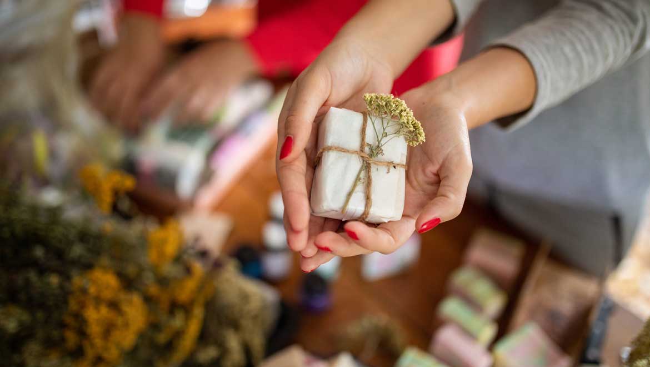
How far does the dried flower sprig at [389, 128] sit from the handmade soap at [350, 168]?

1.6 inches

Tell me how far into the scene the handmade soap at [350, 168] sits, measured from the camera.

17.0 inches

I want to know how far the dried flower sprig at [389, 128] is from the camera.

17.4 inches

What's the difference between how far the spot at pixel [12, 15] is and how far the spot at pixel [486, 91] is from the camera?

5.8 inches

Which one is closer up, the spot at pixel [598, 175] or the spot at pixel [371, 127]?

the spot at pixel [371, 127]

